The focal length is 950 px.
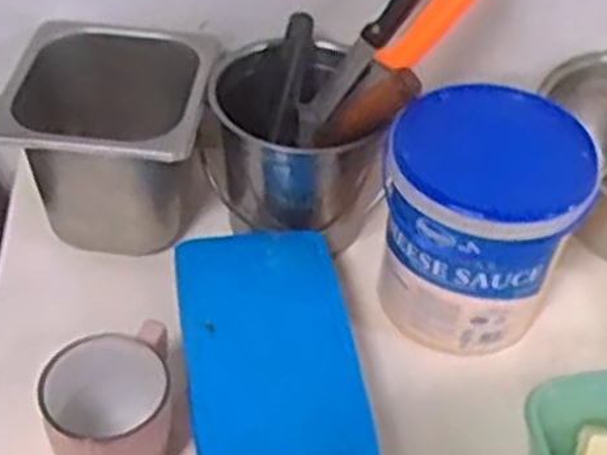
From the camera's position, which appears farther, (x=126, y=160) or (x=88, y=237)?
(x=88, y=237)

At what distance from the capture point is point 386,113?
0.783 meters

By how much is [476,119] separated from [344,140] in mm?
108

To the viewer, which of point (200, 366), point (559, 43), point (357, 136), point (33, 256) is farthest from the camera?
point (559, 43)

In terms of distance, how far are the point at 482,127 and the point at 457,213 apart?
86 mm

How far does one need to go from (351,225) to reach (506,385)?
202 millimetres

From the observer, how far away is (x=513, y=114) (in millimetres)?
756

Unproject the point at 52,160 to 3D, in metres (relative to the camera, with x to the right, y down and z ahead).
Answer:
(-0.201, -0.054, 0.763)

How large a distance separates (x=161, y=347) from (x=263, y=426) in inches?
4.33

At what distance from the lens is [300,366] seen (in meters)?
0.707

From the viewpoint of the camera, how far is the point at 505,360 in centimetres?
80.8

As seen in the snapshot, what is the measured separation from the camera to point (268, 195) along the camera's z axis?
2.767 ft

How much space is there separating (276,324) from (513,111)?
253mm

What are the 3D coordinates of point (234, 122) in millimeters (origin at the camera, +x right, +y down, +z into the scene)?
(-60, -91, 828)

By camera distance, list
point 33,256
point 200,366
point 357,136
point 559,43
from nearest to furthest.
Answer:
point 200,366 < point 357,136 < point 33,256 < point 559,43

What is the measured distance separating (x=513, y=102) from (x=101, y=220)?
0.355 metres

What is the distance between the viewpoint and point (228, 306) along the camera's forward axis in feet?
2.391

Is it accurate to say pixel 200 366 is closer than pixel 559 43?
Yes

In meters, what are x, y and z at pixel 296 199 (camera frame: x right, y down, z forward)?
(-0.006, -0.024, 0.827)

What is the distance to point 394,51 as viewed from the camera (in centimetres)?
81.9

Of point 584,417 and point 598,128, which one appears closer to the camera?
point 584,417

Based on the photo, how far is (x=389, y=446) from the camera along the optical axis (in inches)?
29.56

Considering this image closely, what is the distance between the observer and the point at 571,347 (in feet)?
2.697
